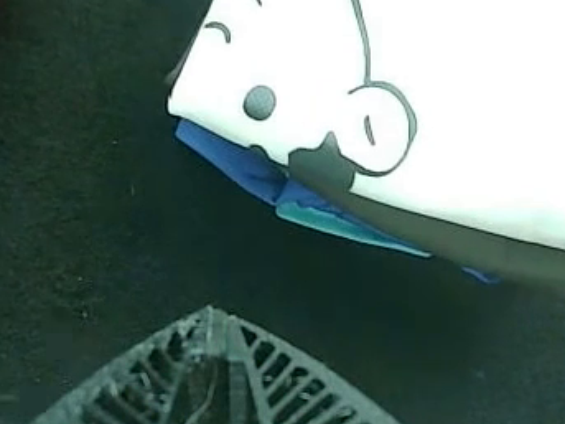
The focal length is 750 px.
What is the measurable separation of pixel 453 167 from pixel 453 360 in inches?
4.45

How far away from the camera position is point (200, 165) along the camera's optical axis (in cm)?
28.8

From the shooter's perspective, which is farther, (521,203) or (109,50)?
(109,50)

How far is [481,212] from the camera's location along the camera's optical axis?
0.762ft

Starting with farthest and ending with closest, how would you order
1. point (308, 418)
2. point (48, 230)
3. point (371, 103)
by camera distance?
point (48, 230) > point (371, 103) > point (308, 418)

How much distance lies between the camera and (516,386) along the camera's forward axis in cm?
31.8

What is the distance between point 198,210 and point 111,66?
0.064 meters

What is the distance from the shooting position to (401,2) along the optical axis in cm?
22.8

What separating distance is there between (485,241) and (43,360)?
164 mm

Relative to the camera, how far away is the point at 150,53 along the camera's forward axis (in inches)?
11.17

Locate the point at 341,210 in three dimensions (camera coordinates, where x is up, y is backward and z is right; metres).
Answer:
(0.001, -0.272, 0.021)

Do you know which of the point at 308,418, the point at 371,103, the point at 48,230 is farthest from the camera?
the point at 48,230

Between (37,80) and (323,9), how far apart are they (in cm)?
11.6

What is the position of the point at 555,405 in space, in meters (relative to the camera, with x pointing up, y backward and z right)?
(-0.081, -0.322, 0.115)

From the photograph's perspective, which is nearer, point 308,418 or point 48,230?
point 308,418

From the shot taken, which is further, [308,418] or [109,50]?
[109,50]

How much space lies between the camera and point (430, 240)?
9.65 inches

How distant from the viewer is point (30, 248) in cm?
27.6

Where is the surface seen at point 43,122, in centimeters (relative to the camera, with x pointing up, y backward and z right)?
(3.3, -27.7, -8.9)

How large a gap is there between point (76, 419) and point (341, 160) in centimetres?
14.3

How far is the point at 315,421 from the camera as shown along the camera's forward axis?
103 mm

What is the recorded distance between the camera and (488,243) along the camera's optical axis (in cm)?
24.3

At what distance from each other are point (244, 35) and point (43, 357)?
0.143 meters
